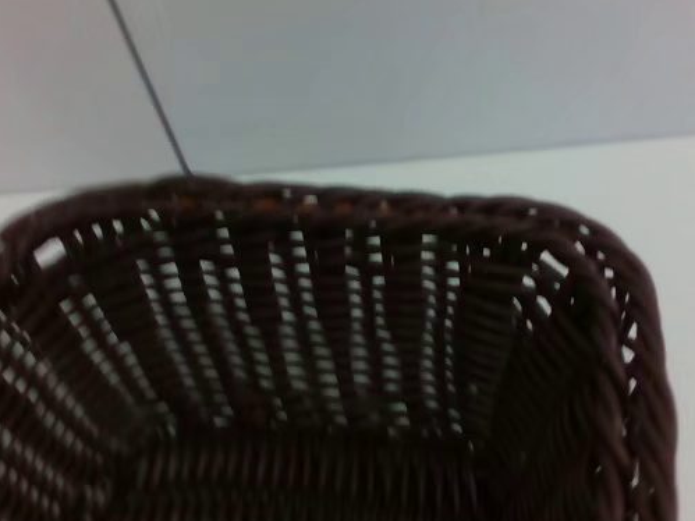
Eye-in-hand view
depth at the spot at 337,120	467mm
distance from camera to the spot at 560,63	431mm
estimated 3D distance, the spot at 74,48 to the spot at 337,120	140mm
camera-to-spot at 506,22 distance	410mm
